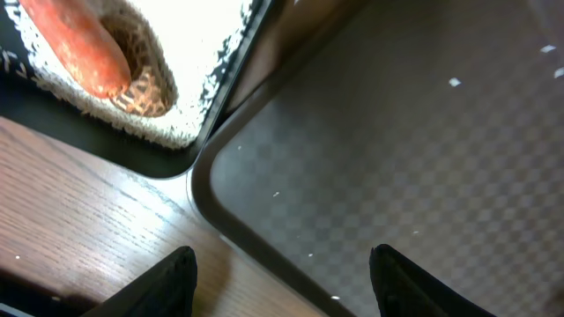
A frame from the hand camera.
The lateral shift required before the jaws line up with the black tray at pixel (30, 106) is one hundred fifty-seven millimetres left.
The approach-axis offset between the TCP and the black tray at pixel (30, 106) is one hundred one millimetres.
